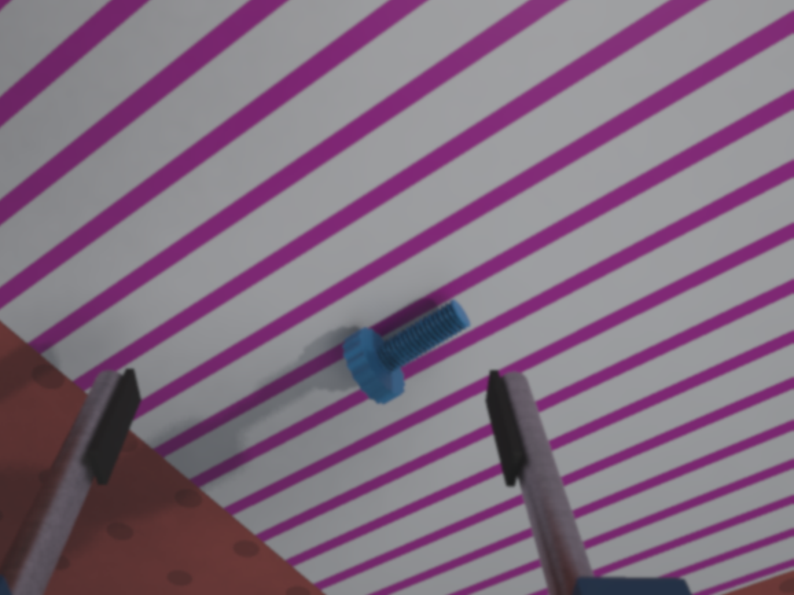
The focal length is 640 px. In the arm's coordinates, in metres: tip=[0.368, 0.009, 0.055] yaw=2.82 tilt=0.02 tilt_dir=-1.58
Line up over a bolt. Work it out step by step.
Bolt: pixel (397, 351)
Spot straight below the gripper: (323, 278)
Gap right in the picture ≈ 0.023 m
Gap up in the picture ≈ -0.018 m
Picture right, in the arm's axes = (cos(yaw), sin(yaw)) = (cos(2.82), sin(2.82)) = (-0.949, 0.316)
Picture up, in the arm's axes = (-sin(yaw), cos(yaw)) = (-0.316, -0.949)
Move = gap right × picture right + gap up × picture up = 0.023 × (-0.949, 0.316) + (-0.018) × (-0.316, -0.949) = (-0.016, 0.024) m
Target = tip + move = (0.368, 0.009) + (-0.016, 0.024) = (0.352, 0.033) m
Length of the move = √((-0.016)² + 0.024²) = 0.029 m
Lined up to begin with (within 0.02 m)? 0.029 ≥ 0.02, so no
